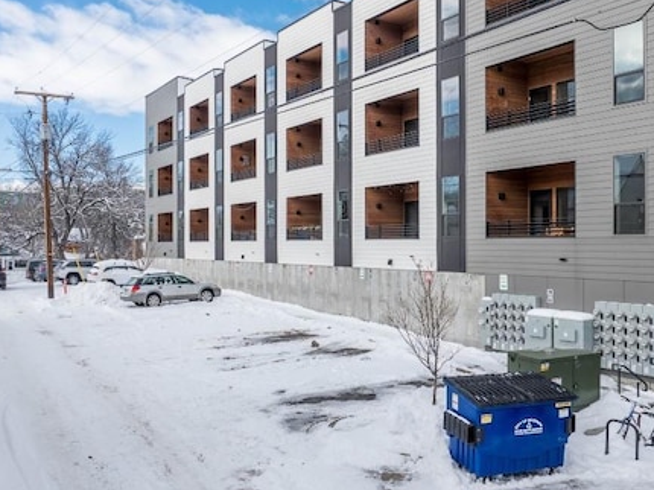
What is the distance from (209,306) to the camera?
29.2 m

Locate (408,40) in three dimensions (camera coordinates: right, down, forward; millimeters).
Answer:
(3347, -8363, 24083)

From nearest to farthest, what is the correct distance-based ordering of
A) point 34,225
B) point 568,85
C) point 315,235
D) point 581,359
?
point 581,359 → point 568,85 → point 315,235 → point 34,225

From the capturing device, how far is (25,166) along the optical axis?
62.9 m

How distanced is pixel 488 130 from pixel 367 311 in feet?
29.6

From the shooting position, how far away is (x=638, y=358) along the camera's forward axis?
529 inches

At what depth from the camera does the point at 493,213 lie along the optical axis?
60.8ft

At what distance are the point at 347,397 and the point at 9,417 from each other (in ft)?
21.0

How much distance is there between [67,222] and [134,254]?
6862mm

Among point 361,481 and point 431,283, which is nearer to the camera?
point 361,481

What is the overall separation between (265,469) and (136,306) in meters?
22.2

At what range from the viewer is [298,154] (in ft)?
98.1

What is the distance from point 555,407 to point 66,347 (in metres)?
15.4

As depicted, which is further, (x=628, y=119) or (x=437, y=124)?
(x=437, y=124)

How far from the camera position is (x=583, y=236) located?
15.1 metres

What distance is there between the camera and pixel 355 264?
2495cm

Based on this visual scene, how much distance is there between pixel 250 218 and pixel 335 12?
14.9m

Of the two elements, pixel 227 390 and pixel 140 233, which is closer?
pixel 227 390

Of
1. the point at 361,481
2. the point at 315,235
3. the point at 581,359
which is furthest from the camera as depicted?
the point at 315,235

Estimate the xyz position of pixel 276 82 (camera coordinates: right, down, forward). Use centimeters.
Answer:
(-259, -840, 3112)

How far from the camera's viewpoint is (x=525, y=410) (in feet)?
27.2

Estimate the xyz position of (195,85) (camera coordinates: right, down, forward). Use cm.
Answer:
(-865, -1054, 4026)

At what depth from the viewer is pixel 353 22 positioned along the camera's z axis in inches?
987
